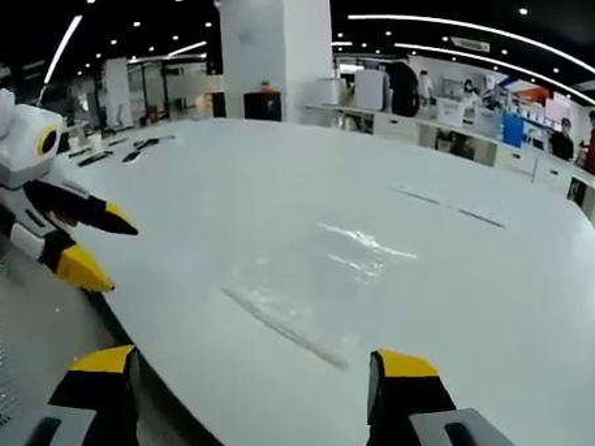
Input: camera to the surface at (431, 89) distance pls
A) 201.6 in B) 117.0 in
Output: A
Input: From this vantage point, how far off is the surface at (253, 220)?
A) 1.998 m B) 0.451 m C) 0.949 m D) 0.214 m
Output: B
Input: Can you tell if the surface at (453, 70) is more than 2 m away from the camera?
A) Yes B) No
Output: A
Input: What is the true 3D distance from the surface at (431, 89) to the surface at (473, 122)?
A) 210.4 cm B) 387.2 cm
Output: B
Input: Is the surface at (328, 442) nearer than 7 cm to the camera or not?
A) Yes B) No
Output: B
